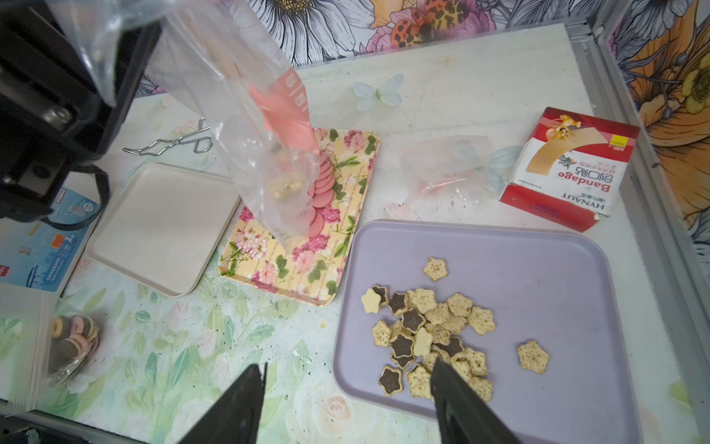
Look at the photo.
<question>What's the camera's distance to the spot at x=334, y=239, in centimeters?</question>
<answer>38.8 cm</answer>
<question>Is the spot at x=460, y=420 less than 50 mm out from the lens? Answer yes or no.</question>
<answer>No</answer>
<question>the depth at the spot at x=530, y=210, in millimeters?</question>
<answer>335 mm</answer>
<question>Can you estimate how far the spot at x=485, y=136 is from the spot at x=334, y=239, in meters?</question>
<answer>0.290 m</answer>
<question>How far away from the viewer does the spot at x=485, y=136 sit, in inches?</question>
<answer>15.8 in</answer>
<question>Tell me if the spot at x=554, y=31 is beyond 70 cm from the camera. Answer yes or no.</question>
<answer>No</answer>
